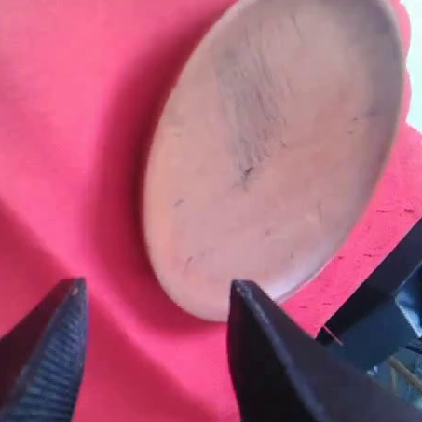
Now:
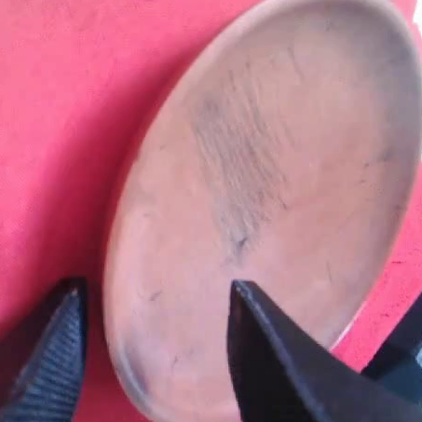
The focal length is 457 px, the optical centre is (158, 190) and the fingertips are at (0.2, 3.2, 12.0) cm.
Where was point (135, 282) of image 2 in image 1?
[165, 189]
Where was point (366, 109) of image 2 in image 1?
[354, 67]
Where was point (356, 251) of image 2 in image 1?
[341, 190]
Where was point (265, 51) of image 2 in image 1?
[273, 16]
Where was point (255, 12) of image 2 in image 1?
out of view
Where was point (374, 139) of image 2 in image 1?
[362, 96]
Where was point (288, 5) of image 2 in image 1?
out of view
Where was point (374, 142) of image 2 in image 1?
[363, 100]
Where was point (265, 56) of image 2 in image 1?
[273, 19]
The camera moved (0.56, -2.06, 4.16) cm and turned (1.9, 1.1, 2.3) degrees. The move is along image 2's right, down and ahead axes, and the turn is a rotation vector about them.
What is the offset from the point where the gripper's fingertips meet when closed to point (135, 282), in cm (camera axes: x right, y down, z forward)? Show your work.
Match in image 1: (165, 189)
Lens distortion: small
Corrected for the turn = (165, 189) rotated by (-1.9, -1.1, -2.3) degrees = (156, 204)
Disparity in y = 204 − 282 = -78 px
Pixels from centre = 204 − 190 = 14 px
Depth = (focal length × move down − pixels from centre × move ahead) / disparity = (457 × (-2.06) − 14 × 4.16) / (-78) = (-941.42 − 58.24) / (-78) = -999.66 / (-78) = 12.8 cm
Right of the camera = (x − centre x) × depth / focal length = (135 − 158) × 12.8 / 457 = -0.6 cm
Down from the camera = (y − centre y) × depth / focal length = (282 − 190) × 12.8 / 457 = 2.6 cm
Offset = (right, down, depth) − fingertips = (-0.6, 2.6, 12.8) − (0.2, 3.2, 12.0) = (-0.8, -0.6, 0.8) cm
Between the fingers? maybe
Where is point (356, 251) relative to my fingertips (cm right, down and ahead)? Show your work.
Match in image 1: (341, 190)
Lens distortion: small
Corrected for the turn = (341, 190) rotated by (-1.9, -1.1, -2.3) degrees = (331, 198)
Disparity in y = 198 − 251 = -53 px
Pixels from centre = 198 − 190 = 8 px
Depth = (focal length × move down − pixels from centre × move ahead) / disparity = (457 × (-2.06) − 8 × 4.16) / (-53) = (-941.42 − 33.28) / (-53) = -974.7 / (-53) = 18.4 cm
Right of the camera = (x − centre x) × depth / focal length = (356 − 158) × 18.4 / 457 = 8.0 cm
Down from the camera = (y − centre y) × depth / focal length = (251 − 190) × 18.4 / 457 = 2.5 cm
Offset = (right, down, depth) − fingertips = (8.0, 2.5, 18.4) − (0.2, 3.2, 12.0) = (7.8, -0.7, 6.4) cm
Between the fingers? no
